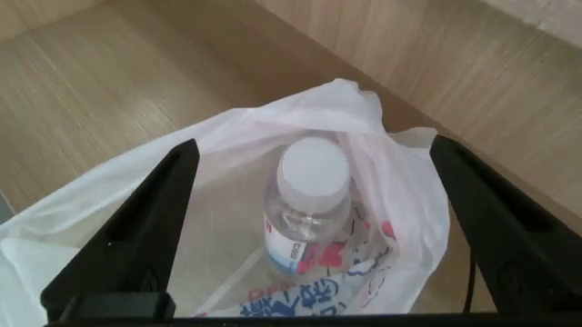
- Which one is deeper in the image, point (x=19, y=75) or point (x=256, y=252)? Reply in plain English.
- It would be point (x=19, y=75).
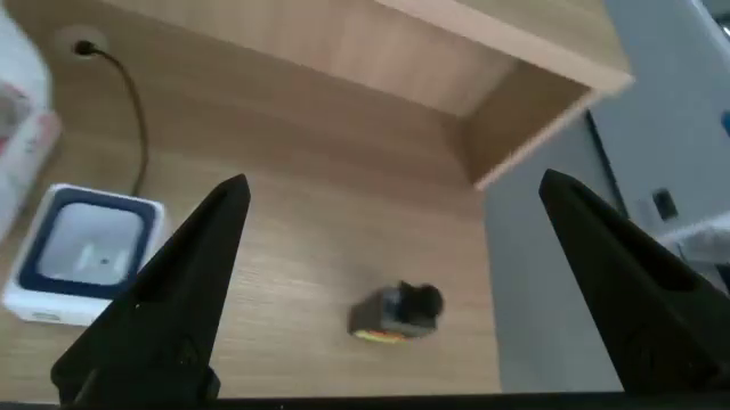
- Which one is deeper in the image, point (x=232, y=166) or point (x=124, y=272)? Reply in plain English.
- It would be point (x=232, y=166).
